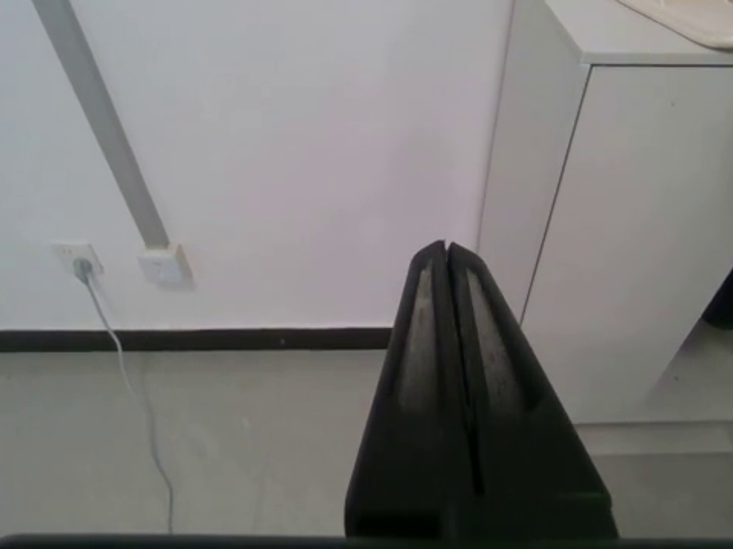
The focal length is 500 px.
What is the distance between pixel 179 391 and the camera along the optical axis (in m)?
1.129

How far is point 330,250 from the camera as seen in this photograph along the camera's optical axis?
993 mm

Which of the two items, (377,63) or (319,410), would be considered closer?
(377,63)

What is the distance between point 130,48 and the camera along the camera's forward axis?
29.05 inches

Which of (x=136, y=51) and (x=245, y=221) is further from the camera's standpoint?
(x=245, y=221)

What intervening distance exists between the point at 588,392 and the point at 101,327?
102.4cm

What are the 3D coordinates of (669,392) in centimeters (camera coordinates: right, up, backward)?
(60.8, -23.8, -94.9)

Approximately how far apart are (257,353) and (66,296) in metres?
0.408

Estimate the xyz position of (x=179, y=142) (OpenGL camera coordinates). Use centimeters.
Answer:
(-30.4, 21.5, -83.6)

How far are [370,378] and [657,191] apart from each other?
0.709 meters

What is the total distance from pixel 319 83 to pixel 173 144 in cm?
26.6

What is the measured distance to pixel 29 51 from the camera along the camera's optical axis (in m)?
0.742

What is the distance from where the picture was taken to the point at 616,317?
68.6 centimetres

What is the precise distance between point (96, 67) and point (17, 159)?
23.4cm

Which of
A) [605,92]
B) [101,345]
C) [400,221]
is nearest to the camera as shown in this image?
[605,92]

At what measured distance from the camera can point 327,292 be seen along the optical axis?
1071 mm

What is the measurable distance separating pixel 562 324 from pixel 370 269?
0.438 meters

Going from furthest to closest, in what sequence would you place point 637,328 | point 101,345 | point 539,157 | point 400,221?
1. point 101,345
2. point 400,221
3. point 637,328
4. point 539,157

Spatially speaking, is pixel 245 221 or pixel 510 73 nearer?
pixel 510 73

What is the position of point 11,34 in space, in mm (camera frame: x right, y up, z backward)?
(-492, 335, -729)

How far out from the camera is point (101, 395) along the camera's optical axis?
3.689 feet

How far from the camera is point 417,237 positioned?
965mm

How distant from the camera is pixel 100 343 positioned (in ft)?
3.850
